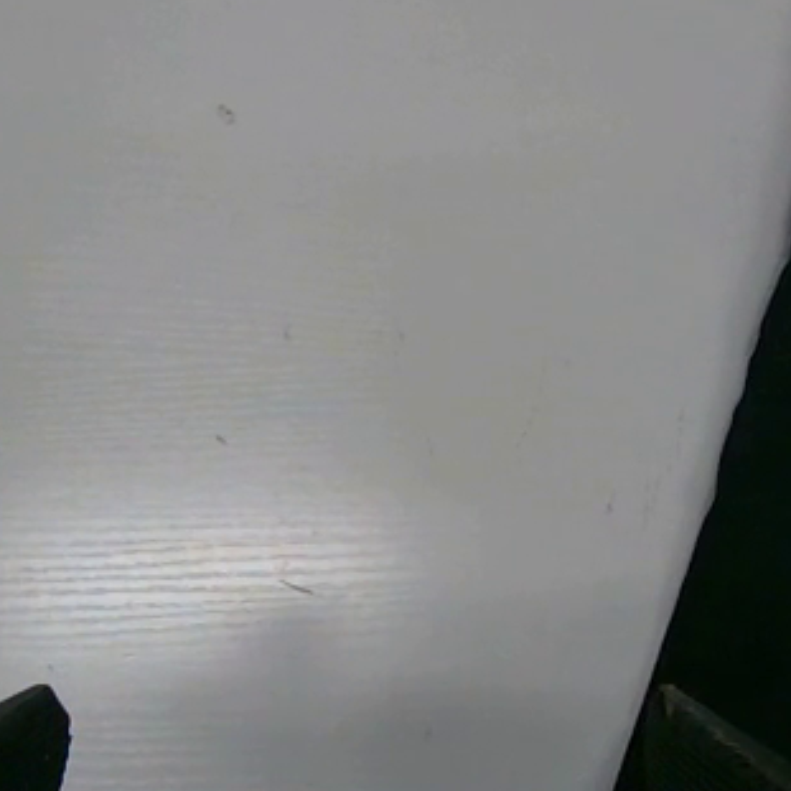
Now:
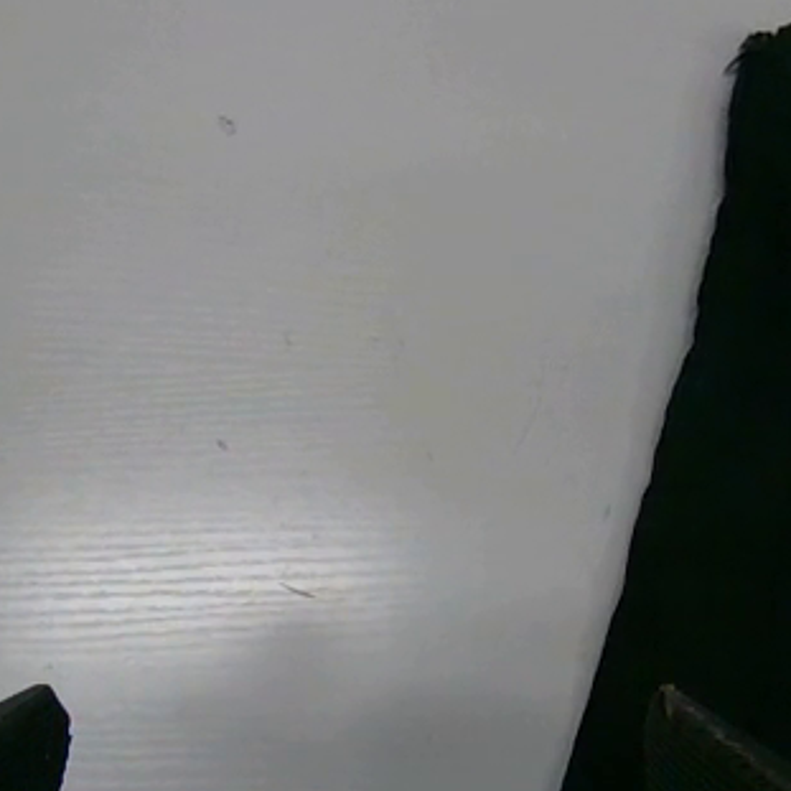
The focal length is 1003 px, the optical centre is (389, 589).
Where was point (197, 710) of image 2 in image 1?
[195, 707]
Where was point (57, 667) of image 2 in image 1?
[55, 665]
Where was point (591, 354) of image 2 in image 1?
[593, 349]
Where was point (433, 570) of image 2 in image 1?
[433, 567]
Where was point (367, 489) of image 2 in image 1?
[367, 484]
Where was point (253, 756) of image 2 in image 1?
[251, 754]
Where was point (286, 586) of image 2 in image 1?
[284, 582]
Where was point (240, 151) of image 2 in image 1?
[239, 142]
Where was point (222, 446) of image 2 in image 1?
[220, 440]
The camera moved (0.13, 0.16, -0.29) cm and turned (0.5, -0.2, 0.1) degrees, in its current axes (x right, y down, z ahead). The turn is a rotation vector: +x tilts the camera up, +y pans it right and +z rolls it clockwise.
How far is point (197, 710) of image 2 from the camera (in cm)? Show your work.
Match in image 1: (195, 707)
Lens distortion: small
Without the rotation = (195, 707) rotated by (-0.5, 0.2, -0.1) degrees = (199, 716)
Disparity in y = 716 − 710 = 6 px, too small to triangulate
Estimated depth ≈ 34.4 cm
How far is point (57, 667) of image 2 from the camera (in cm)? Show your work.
Match in image 1: (55, 665)
Lens distortion: small
Without the rotation = (55, 665) rotated by (-0.5, 0.2, -0.1) degrees = (59, 674)
Disparity in y = 674 − 667 = 7 px, too small to triangulate
Estimated depth ≈ 34.0 cm
